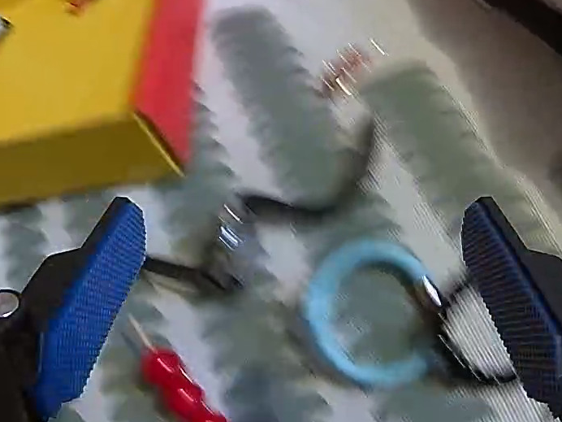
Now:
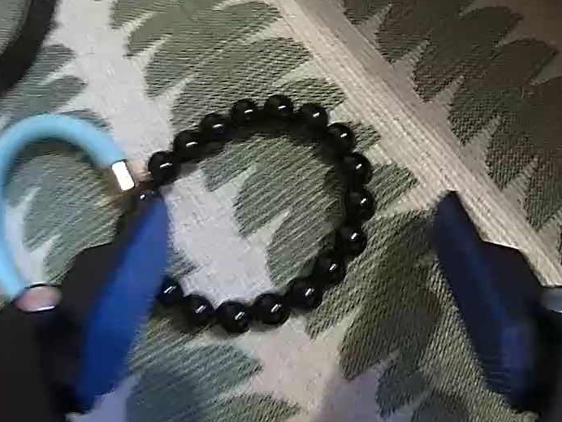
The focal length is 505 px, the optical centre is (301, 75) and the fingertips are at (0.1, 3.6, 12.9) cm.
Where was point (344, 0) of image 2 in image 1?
out of view
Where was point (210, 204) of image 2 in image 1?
[484, 315]
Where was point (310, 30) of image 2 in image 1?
[545, 211]
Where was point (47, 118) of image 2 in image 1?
[382, 247]
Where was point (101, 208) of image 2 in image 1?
[409, 312]
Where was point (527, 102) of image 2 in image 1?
out of view
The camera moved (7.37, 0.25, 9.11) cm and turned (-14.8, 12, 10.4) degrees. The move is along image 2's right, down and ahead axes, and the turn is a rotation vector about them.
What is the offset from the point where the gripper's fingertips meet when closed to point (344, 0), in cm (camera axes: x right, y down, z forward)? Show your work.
Same point in image 1: out of view, so can't triangulate
Depth ≈ 16.2 cm
Right of the camera = (x - centre x) * depth / focal length = (344 - 301) * 16.2 / 505 = 1.4 cm
Down from the camera = (y - centre y) * depth / focal length = (0 - 75) * 16.2 / 505 = -2.4 cm
Offset = (right, down, depth) - fingertips = (1.4, -2.4, 16.2) - (0.1, 3.6, 12.9) = (1.3, -6.0, 3.3) cm
Would closing now pinch that exact spot? no
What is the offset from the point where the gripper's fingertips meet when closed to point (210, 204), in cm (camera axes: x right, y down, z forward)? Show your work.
Same point in image 1: (484, 315)
Lens distortion: too large to triangulate
Depth ≈ 13.7 cm
Right of the camera = (x - centre x) * depth / focal length = (210 - 301) * 13.7 / 505 = -2.5 cm
Down from the camera = (y - centre y) * depth / focal length = (204 - 75) * 13.7 / 505 = 3.5 cm
Offset = (right, down, depth) - fingertips = (-2.5, 3.5, 13.7) - (0.1, 3.6, 12.9) = (-2.6, -0.1, 0.8) cm
Would closing now pinch that exact spot? maybe
